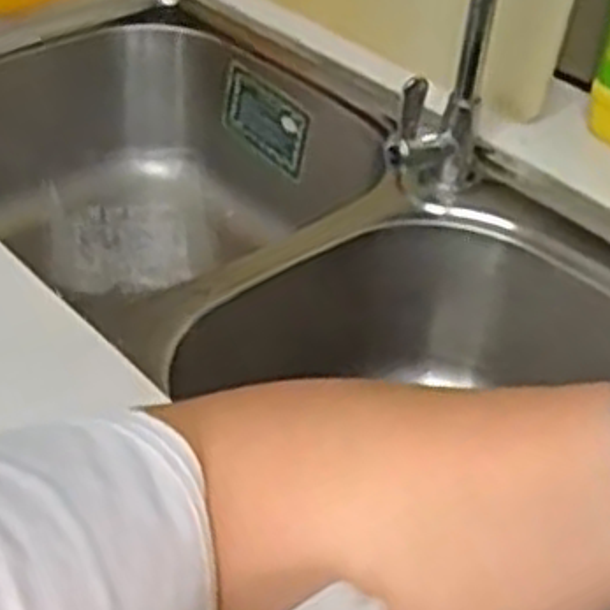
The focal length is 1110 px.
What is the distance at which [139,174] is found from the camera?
114.7 cm

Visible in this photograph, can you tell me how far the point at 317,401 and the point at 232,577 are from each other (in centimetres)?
6.3

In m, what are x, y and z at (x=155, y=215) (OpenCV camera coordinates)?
(-0.146, -0.088, 1.083)

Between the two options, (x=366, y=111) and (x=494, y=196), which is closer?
(x=494, y=196)

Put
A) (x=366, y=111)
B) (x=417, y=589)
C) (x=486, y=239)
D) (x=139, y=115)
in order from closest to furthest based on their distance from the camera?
(x=417, y=589) → (x=486, y=239) → (x=366, y=111) → (x=139, y=115)

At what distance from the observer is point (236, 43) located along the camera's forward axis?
107.6 centimetres

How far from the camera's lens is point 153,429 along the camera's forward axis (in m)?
0.348

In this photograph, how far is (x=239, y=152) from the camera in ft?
3.664

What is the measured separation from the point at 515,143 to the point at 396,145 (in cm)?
10.6

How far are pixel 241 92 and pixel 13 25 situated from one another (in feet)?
0.765

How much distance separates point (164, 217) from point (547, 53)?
408 millimetres

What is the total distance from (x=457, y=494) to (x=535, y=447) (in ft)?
0.086

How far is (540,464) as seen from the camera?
332 mm

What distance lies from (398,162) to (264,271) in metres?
0.134

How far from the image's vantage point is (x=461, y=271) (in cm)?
83.6

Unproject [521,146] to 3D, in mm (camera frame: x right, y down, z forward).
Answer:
(166, -123, 872)

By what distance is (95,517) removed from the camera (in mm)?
296

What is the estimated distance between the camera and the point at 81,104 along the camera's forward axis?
110.8 centimetres

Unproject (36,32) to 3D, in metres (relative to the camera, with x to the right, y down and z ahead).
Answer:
(-0.262, -0.266, 1.055)

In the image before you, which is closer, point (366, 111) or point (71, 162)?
point (366, 111)

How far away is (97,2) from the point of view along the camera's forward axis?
110.5cm

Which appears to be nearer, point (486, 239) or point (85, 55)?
point (486, 239)

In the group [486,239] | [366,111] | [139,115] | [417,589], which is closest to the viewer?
[417,589]
